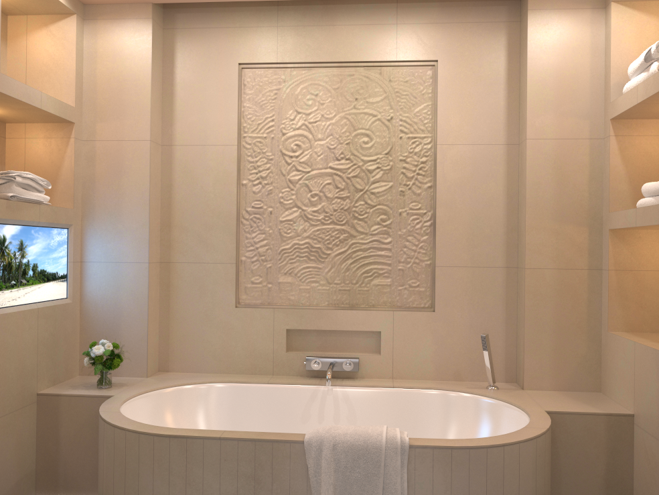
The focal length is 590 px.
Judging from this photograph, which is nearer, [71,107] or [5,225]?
[5,225]

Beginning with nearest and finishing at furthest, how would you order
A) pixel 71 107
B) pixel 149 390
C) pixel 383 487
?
pixel 383 487, pixel 149 390, pixel 71 107

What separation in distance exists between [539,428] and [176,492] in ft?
4.56

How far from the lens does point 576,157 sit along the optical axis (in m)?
2.92

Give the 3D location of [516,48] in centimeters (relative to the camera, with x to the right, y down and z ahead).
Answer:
(98, -103, 309)

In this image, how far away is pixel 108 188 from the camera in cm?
313

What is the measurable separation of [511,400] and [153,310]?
1.87 meters

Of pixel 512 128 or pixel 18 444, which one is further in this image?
pixel 512 128

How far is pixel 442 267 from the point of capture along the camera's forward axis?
312 cm

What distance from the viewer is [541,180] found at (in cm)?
293

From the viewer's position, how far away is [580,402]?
2698 mm

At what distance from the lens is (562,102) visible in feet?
9.60

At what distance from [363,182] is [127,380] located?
160 centimetres

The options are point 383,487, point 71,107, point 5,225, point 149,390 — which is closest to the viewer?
point 383,487

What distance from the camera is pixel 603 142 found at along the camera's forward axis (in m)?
2.91

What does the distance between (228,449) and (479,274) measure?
5.28 feet

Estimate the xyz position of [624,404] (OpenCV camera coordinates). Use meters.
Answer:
(1.30, 0.69, 2.62)

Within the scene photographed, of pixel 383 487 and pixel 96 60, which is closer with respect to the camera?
pixel 383 487

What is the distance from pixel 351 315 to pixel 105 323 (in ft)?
4.25

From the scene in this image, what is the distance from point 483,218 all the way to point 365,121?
813mm

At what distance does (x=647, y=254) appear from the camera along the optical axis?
2813 millimetres

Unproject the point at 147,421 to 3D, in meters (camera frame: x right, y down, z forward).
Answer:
(-0.85, 0.81, 2.78)

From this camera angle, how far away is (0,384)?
249cm
